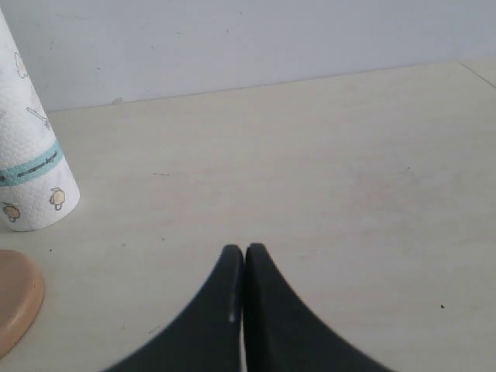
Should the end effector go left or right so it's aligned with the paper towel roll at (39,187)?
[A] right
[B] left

B

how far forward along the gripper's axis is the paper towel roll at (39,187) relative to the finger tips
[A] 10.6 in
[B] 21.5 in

A

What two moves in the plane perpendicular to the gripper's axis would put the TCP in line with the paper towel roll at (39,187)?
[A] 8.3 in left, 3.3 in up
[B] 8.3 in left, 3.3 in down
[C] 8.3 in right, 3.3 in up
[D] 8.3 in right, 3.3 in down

B

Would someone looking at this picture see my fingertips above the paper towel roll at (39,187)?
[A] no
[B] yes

A

